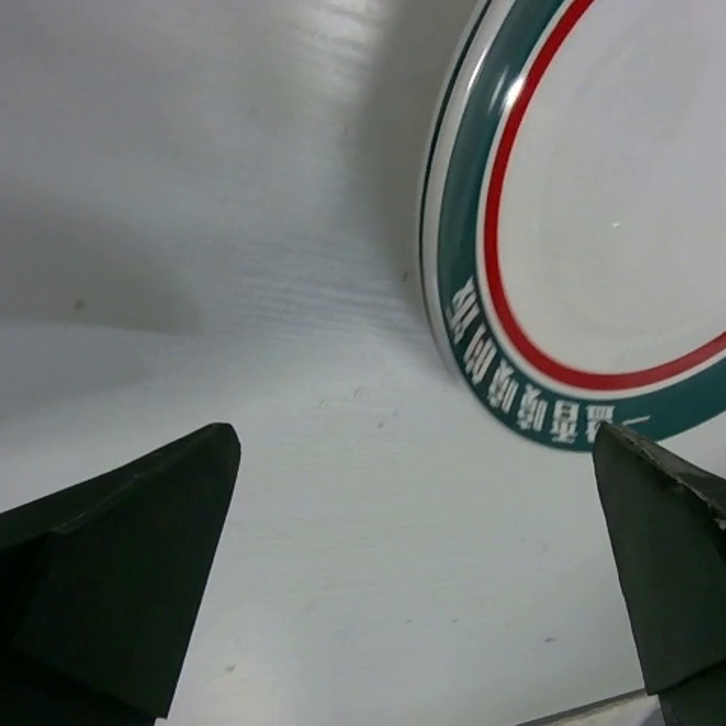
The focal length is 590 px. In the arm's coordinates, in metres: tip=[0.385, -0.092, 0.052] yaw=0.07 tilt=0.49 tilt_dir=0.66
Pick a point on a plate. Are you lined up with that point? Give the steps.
Plate: at (667, 185)
Going straight down, the gripper lands at: (358, 348)
Offset right in the image ≈ 0.094 m
Offset up in the image ≈ 0.043 m
Image right, in the arm's axes = (cos(yaw), sin(yaw)) = (cos(0.07), sin(0.07)) = (0.998, 0.070)
Image up, in the arm's axes = (-sin(yaw), cos(yaw)) = (-0.070, 0.998)
Move = offset right × image right + offset up × image up = 0.094 × (0.998, 0.070) + 0.043 × (-0.070, 0.998) = (0.091, 0.049) m
Goal = tip + move = (0.385, -0.092) + (0.091, 0.049) = (0.476, -0.043) m
Distance to move = √(0.091² + 0.049²) = 0.103 m
Lined up (within 0.02 m)? 0.103 ≥ 0.02, so no
